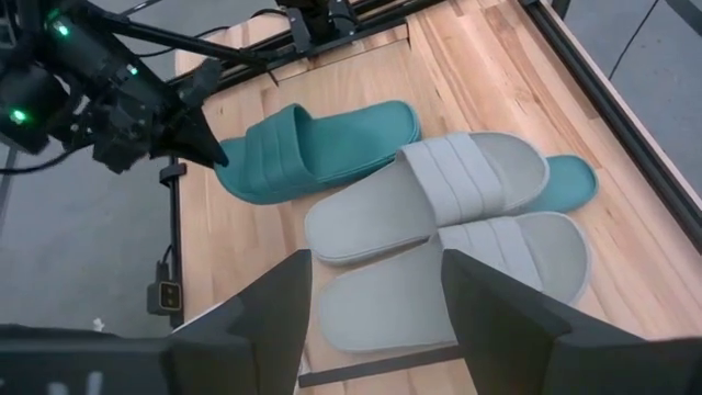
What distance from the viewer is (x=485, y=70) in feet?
2.035

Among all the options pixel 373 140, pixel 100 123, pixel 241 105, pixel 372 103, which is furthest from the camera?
pixel 241 105

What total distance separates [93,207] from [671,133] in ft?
8.632

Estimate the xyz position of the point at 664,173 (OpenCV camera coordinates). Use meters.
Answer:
(0.424, -0.035, 0.471)

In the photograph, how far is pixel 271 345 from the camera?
6.6 cm

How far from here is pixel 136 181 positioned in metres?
1.860

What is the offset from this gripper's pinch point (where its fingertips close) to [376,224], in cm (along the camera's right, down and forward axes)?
(2.0, 0.7, 26.5)

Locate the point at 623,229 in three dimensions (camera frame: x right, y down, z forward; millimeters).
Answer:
(368, 40, 469)

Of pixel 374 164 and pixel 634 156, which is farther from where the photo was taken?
pixel 634 156

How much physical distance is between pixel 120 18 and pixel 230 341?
28.94 inches

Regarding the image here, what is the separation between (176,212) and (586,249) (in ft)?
2.126

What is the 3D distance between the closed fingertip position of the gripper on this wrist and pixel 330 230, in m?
0.272

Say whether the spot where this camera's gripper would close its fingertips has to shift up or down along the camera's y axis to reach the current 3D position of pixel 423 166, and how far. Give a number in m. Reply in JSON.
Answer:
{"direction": "up", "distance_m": 0.051}

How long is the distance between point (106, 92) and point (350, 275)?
297 mm

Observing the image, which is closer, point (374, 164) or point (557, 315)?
point (557, 315)

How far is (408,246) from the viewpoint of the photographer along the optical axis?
36.3 centimetres

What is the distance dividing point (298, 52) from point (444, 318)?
601mm

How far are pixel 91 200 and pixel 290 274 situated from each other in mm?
2266

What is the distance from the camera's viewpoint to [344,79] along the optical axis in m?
0.500

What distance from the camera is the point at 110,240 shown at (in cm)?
175.2

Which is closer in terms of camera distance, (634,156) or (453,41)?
(634,156)

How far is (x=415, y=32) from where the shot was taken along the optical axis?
0.696 metres

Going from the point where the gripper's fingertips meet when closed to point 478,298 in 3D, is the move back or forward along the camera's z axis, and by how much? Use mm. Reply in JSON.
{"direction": "back", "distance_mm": 26}

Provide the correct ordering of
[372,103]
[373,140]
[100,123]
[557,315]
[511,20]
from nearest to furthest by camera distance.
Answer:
[557,315]
[100,123]
[373,140]
[372,103]
[511,20]

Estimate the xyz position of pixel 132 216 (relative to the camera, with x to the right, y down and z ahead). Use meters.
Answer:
(-1.084, 0.085, 1.774)

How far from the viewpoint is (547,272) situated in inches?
12.49

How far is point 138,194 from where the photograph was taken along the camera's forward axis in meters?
1.821
